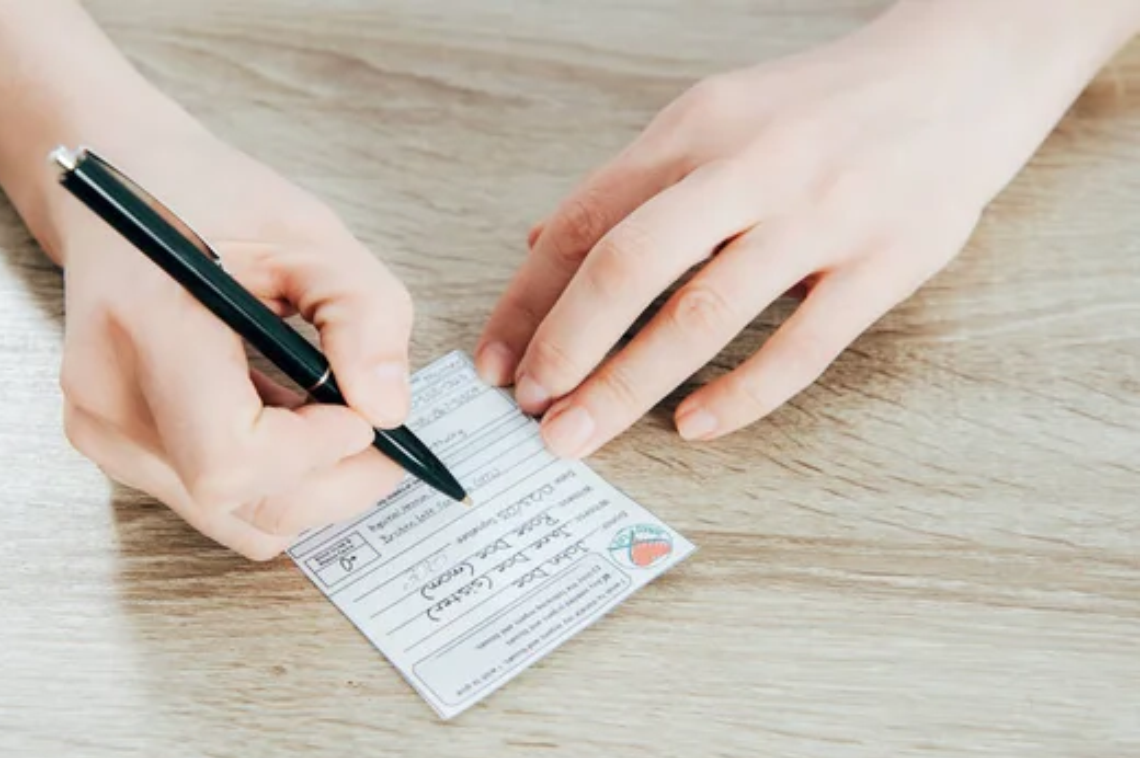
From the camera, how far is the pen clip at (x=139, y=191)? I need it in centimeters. ~42.9 centimeters
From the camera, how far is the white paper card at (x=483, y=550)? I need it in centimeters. ~47.6 centimeters
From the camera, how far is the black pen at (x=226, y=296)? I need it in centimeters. ~43.8 centimeters
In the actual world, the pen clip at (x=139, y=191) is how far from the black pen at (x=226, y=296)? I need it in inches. ~1.3 inches
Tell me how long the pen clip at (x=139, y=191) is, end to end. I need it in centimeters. ~4.5 centimeters
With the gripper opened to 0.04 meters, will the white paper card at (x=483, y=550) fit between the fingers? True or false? false
